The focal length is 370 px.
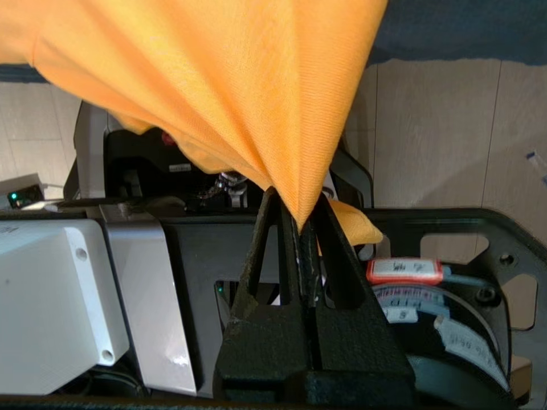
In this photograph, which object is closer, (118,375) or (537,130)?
(118,375)

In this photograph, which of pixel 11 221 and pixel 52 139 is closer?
pixel 11 221

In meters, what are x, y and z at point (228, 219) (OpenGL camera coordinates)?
(-0.031, -0.010, -0.254)

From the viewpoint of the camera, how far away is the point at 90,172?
677 mm

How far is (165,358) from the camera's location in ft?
0.977

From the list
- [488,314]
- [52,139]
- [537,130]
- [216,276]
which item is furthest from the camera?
[52,139]

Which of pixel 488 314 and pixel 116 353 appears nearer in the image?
pixel 488 314

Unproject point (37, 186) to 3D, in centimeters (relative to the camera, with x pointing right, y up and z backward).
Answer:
(-70.9, 5.6, -108.2)

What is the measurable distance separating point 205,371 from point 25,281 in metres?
0.154

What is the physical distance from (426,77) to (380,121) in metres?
0.111

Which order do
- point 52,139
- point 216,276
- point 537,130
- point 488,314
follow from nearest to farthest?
point 488,314 < point 216,276 < point 537,130 < point 52,139

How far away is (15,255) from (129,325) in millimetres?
103

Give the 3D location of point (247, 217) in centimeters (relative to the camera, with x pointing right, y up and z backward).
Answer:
(-1.8, -0.8, -25.4)

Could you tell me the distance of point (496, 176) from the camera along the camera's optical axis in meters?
0.712

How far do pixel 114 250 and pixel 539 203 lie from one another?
2.481 feet

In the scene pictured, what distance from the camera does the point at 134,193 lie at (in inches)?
27.85

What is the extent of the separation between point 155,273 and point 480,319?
0.211 meters

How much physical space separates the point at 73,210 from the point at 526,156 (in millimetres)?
741

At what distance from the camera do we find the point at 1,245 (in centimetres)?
27.2

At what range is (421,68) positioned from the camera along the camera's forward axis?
68.2cm

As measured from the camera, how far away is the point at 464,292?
0.196 m

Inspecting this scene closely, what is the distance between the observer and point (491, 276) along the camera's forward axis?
0.669 feet

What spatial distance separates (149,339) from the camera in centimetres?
29.7
